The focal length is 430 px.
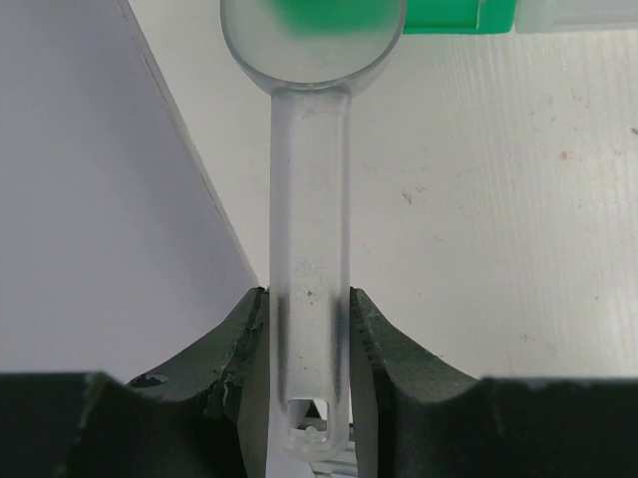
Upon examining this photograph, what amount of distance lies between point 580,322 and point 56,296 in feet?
1.22

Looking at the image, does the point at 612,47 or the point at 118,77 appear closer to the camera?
the point at 612,47

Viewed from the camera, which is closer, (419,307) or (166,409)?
(166,409)

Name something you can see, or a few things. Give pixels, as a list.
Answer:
- clear plastic scoop (310, 199)

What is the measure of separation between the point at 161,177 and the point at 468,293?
0.28 meters

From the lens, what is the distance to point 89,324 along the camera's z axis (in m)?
0.32

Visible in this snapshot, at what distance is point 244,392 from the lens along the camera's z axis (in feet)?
0.26

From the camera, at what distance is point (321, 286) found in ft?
0.43

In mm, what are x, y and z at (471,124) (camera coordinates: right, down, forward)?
(94, -71, 269)

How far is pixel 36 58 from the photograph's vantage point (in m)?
0.30

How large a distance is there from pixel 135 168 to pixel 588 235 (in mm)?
343

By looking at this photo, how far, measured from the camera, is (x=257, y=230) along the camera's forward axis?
38.5 centimetres

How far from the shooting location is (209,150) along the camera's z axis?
36.3 cm

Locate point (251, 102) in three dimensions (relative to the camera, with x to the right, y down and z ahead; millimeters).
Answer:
(-50, -102, 323)

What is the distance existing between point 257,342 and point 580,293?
27.8cm

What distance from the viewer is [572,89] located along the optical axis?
0.779 ft

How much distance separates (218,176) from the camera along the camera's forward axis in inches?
14.67

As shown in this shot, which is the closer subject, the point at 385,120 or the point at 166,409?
the point at 166,409
